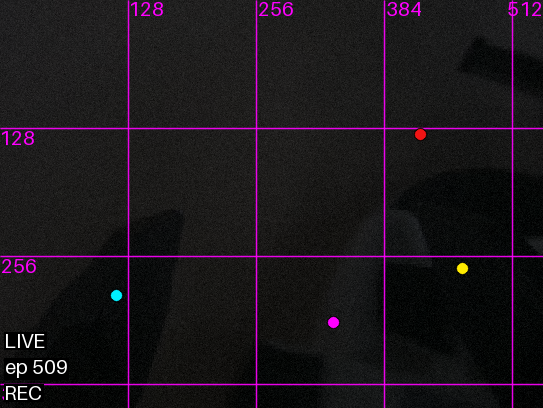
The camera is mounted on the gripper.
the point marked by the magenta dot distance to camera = 9.9 cm
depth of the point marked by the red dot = 19.1 cm
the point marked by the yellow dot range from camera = 8.0 cm
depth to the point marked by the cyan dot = 6.2 cm
